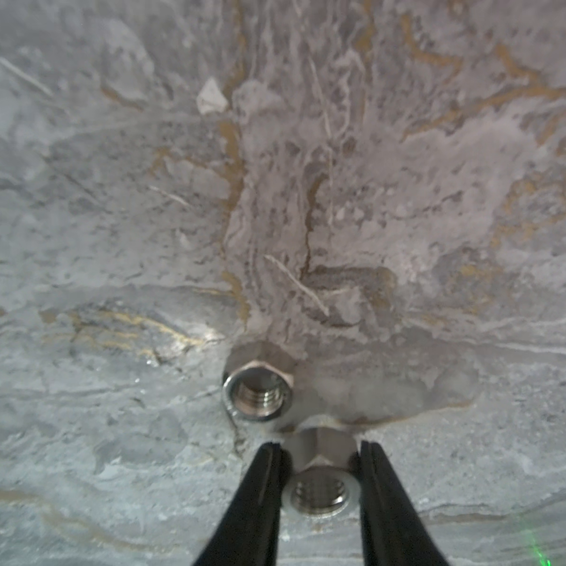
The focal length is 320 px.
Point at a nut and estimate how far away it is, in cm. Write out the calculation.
Position in the image: (257, 378)
Edges: (254, 420), (261, 341)
Size in pixels = √((261 - 254)² + (420 - 341)²) = 79 px
Real size ≈ 2.1 cm
Depth = focal length · real size / size in pixels = 320 · 2.1 / 79 = 8.5 cm
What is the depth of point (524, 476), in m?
0.122
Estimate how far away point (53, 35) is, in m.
0.060
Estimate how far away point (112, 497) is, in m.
0.110
